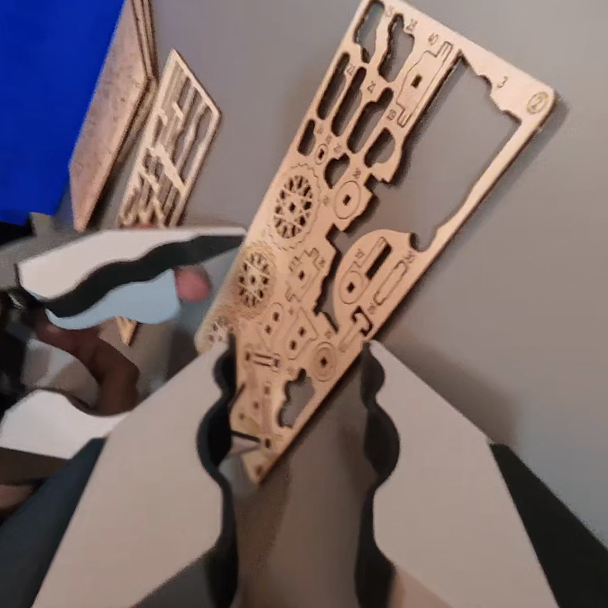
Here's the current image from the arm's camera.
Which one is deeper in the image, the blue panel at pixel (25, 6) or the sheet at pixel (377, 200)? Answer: the blue panel
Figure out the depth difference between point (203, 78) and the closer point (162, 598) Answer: roughly 0.224 meters
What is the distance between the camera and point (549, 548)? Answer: roughly 0.066 meters
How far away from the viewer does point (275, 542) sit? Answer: roughly 0.178 meters
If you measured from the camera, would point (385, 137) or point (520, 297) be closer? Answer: point (520, 297)
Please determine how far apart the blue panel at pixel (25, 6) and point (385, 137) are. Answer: roughly 0.328 meters
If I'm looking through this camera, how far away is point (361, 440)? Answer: roughly 0.152 meters
